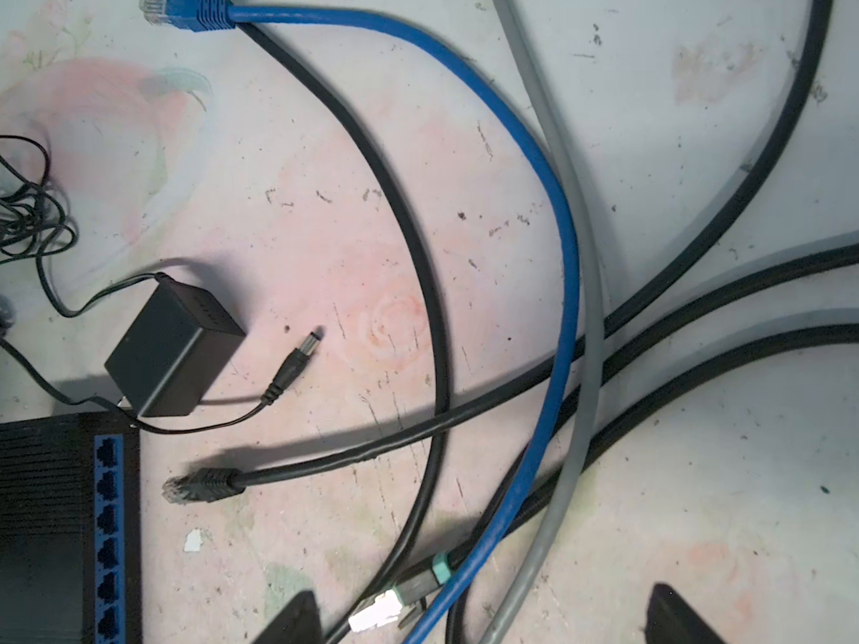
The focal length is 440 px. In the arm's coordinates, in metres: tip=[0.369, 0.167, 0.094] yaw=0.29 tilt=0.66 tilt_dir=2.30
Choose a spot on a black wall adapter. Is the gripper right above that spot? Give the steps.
Black wall adapter: pixel (175, 348)
Where the gripper would land: (530, 533)
Gap right in the image ≈ -0.152 m
Gap up in the image ≈ 0.066 m
Image right, in the arm's axes = (cos(yaw), sin(yaw)) = (cos(0.29), sin(0.29)) = (0.958, 0.286)
Image up, in the arm's axes = (-sin(yaw), cos(yaw)) = (-0.286, 0.958)
Move = gap right × image right + gap up × image up = -0.152 × (0.958, 0.286) + 0.066 × (-0.286, 0.958) = (-0.164, 0.020) m
Goal = tip + move = (0.369, 0.167) + (-0.164, 0.020) = (0.205, 0.187) m
Length of the move = √((-0.164)² + 0.020²) = 0.165 m
Lined up (within 0.02 m)? 0.165 ≥ 0.02, so no
